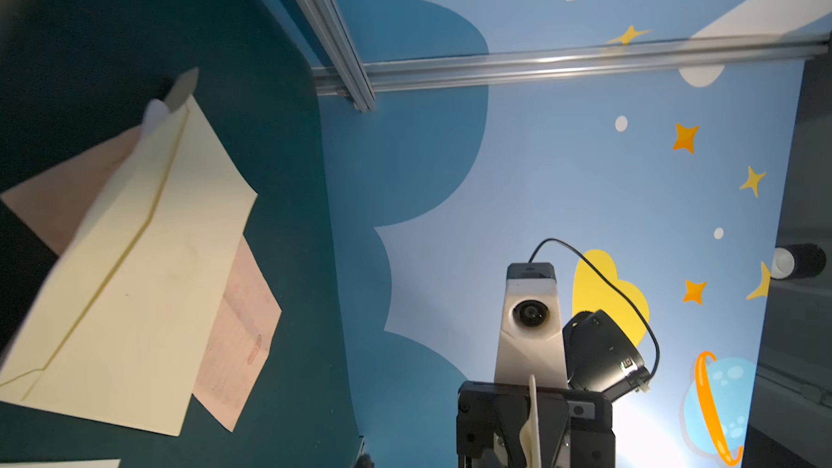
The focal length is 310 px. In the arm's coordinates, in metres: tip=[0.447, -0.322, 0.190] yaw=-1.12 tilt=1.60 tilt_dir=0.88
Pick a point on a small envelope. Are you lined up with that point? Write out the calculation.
Small envelope: at (133, 276)
Where the gripper would land if it went straight down: left of the picture
Offset right in the picture ≈ -0.063 m (as if seen from straight overhead; perspective puts the point's pixel right of the landing spot)
Offset up in the picture ≈ 0.092 m
Picture right, in the arm's axes = (cos(yaw), sin(yaw)) = (cos(-1.12), sin(-1.12)) = (0.436, -0.900)
Picture up, in the arm's axes = (-sin(yaw), cos(yaw)) = (0.900, 0.436)
Move = offset right * picture right + offset up * picture up = -0.063 * (0.436, -0.900) + 0.092 * (0.900, 0.436) = (0.055, 0.097) m
Target = tip + move = (0.447, -0.322) + (0.055, 0.097) = (0.502, -0.225) m
Length of the move = sqrt(0.055^2 + 0.097^2) = 0.112 m
Lined up (within 0.02 m)? 0.112 >= 0.02, so no
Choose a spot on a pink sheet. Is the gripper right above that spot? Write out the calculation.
Pink sheet: at (239, 354)
Where the gripper would land if it went straight down: left of the picture
Offset right in the picture ≈ 0.008 m
Offset up in the picture ≈ 0.191 m
Picture right, in the arm's axes = (cos(yaw), sin(yaw)) = (cos(-1.12), sin(-1.12)) = (0.436, -0.900)
Picture up, in the arm's axes = (-sin(yaw), cos(yaw)) = (0.900, 0.436)
Move = offset right * picture right + offset up * picture up = 0.008 * (0.436, -0.900) + 0.191 * (0.900, 0.436) = (0.175, 0.076) m
Target = tip + move = (0.447, -0.322) + (0.175, 0.076) = (0.622, -0.246) m
Length of the move = sqrt(0.175^2 + 0.076^2) = 0.191 m
Lined up (within 0.02 m)? 0.191 >= 0.02, so no
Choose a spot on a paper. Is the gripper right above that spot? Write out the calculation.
Paper: at (535, 411)
Where the gripper would land if it went straight down: left of the picture
Offset right in the picture ≈ 0.031 m
Offset up in the picture ≈ 0.085 m
Picture right, in the arm's axes = (cos(yaw), sin(yaw)) = (cos(-1.12), sin(-1.12)) = (0.436, -0.900)
Picture up, in the arm's axes = (-sin(yaw), cos(yaw)) = (0.900, 0.436)
Move = offset right * picture right + offset up * picture up = 0.031 * (0.436, -0.900) + 0.085 * (0.900, 0.436) = (0.090, 0.009) m
Target = tip + move = (0.447, -0.322) + (0.090, 0.009) = (0.537, -0.313) m
Length of the move = sqrt(0.090^2 + 0.009^2) = 0.090 m
Lined up (within 0.02 m)? 0.090 >= 0.02, so no
